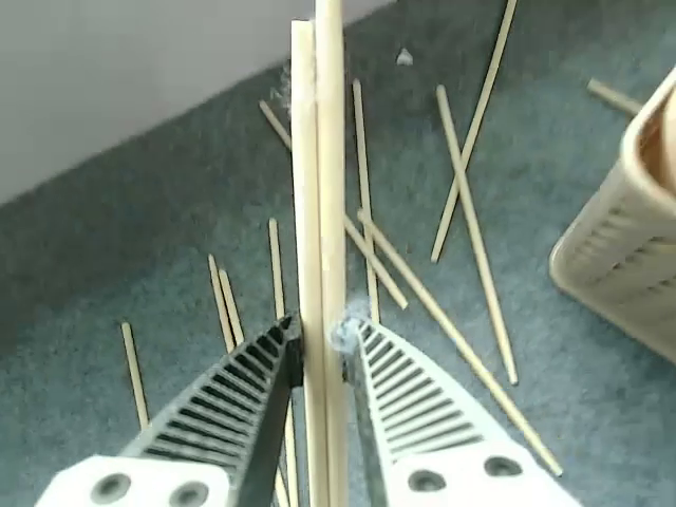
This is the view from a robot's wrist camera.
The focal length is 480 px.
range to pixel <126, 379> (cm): 35.1
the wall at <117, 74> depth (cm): 33.8
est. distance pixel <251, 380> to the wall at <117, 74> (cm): 31.1
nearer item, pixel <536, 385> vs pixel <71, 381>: pixel <536, 385>
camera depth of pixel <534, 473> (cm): 7.4
